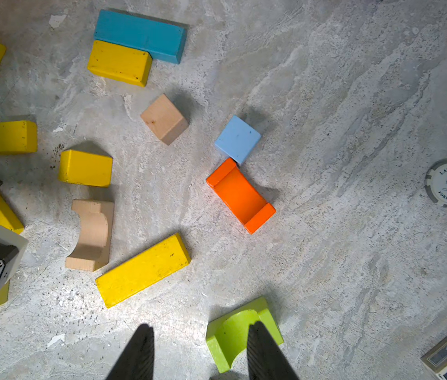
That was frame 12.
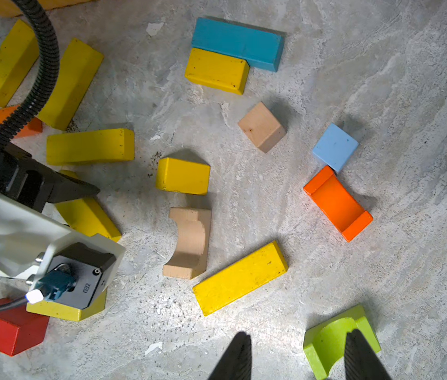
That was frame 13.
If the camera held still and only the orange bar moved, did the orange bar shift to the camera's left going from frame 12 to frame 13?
no
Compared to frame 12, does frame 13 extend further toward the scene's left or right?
left
